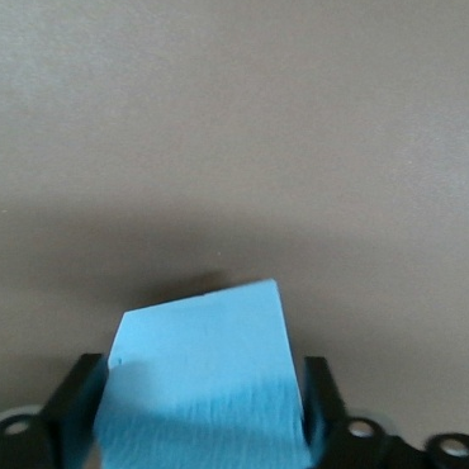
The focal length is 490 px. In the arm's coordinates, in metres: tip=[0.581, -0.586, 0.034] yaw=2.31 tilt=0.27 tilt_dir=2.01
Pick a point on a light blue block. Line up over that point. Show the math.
Light blue block: pixel (200, 384)
Going straight down, the gripper lands at: (203, 377)
Error right in the image ≈ -0.005 m
Error up in the image ≈ 0.010 m
Image right, in the arm's axes = (cos(yaw), sin(yaw)) = (cos(2.31), sin(2.31)) = (-0.674, 0.739)
Image up, in the arm's axes = (-sin(yaw), cos(yaw)) = (-0.739, -0.674)
Move = error right × image right + error up × image up = -0.005 × (-0.674, 0.739) + 0.010 × (-0.739, -0.674) = (-0.004, -0.010) m
Target = tip + move = (0.581, -0.586) + (-0.004, -0.010) = (0.577, -0.596) m
Length of the move = √((-0.004)² + (-0.010)²) = 0.011 m
Lined up already (within 0.02 m)? 0.011 < 0.02, so yes
